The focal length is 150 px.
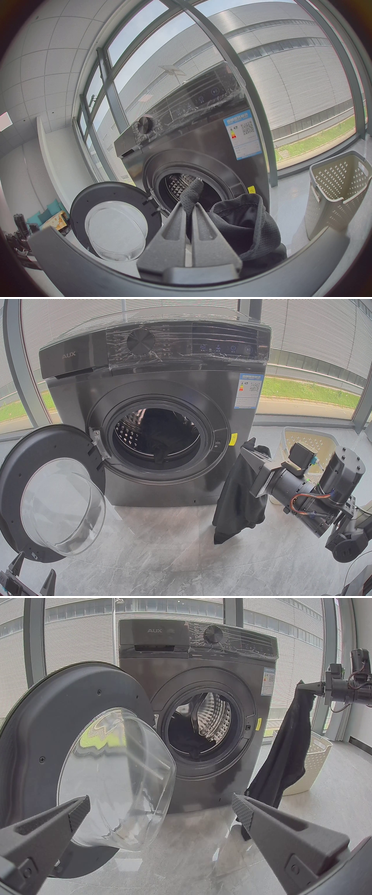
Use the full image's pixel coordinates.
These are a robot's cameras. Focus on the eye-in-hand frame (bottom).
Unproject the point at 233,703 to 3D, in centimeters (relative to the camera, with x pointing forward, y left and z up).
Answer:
(54.4, -17.8, 15.4)

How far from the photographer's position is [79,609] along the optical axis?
63.3 centimetres

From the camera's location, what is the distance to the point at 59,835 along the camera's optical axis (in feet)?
0.193

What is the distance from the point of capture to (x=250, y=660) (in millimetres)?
473

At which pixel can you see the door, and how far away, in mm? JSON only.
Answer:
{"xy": [70, 760], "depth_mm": 167}

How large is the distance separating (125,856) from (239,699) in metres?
0.770

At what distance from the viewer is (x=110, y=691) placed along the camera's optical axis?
222 mm

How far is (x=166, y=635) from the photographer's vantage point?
36.6 cm

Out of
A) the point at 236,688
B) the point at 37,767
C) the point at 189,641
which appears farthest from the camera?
the point at 236,688

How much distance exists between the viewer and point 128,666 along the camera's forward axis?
1.267 feet

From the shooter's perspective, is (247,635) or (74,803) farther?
(247,635)

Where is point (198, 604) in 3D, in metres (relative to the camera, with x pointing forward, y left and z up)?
(0.855, -0.144, 1.065)

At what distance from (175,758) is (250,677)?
0.414m

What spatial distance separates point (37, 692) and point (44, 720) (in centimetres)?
3.6

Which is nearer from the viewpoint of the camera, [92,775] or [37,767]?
[37,767]

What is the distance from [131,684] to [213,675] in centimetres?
30.5

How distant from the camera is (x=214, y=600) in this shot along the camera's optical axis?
86.7cm

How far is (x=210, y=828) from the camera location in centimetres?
71.3
